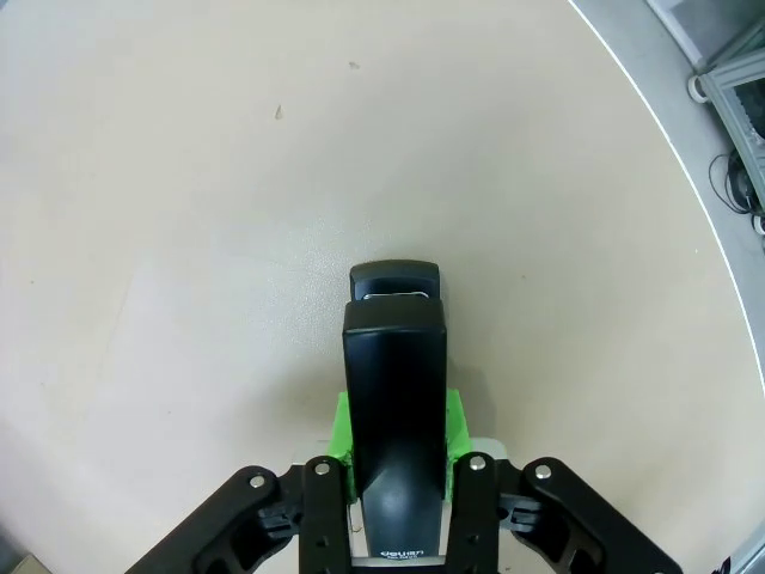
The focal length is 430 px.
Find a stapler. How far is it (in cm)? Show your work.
Location: (397, 370)
Edges: (349, 410), (446, 408)
Span in pixels = √((446 - 349)² + (410 - 408)²) = 97 px
Physical span ≈ 2.6 cm
Depth = focal length × physical span / span in pixels = 430 × 2.6 / 97 = 11.5 cm
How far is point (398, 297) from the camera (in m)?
0.118
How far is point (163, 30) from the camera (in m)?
0.140
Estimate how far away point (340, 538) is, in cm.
8.3
